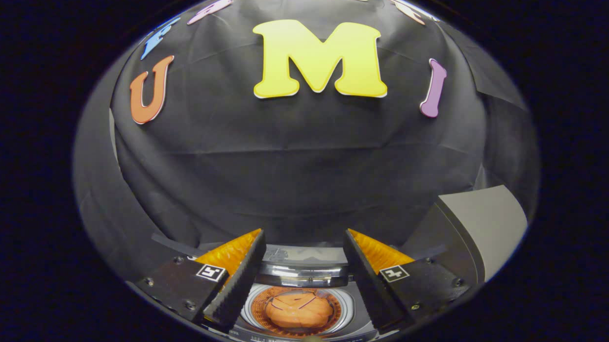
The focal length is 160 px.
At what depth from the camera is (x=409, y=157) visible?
0.48 m

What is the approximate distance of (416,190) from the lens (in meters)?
0.55

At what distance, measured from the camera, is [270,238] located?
0.67m

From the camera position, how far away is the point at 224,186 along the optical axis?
1.664 feet

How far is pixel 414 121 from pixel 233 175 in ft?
2.09

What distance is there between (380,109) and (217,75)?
1.601 feet

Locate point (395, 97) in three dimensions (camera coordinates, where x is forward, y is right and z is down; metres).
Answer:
(0.365, 0.271, -0.253)

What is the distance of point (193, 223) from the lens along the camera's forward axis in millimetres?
633

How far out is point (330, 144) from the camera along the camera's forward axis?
1.450 feet

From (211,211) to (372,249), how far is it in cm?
67.2

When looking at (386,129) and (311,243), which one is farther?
(311,243)

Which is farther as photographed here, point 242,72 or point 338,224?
point 338,224

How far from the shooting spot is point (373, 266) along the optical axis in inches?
3.00

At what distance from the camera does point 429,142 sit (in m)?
0.44

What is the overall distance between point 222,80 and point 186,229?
0.88m

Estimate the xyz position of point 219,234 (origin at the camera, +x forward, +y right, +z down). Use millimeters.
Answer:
(683, -454, 388)

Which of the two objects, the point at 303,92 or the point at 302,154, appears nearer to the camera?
the point at 303,92
